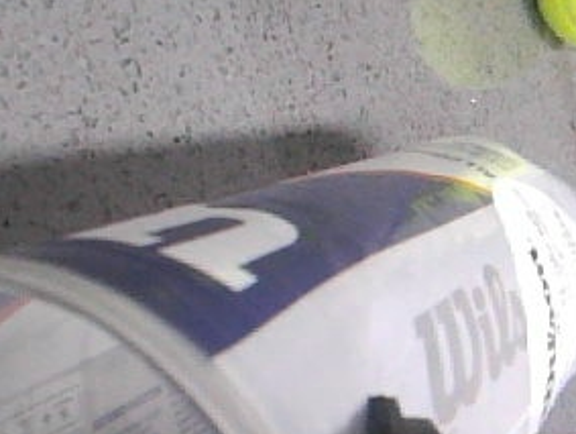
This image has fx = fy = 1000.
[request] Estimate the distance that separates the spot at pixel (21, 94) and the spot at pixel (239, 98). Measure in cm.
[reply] 6.5 centimetres
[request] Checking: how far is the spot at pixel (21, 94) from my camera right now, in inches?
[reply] 7.5 inches
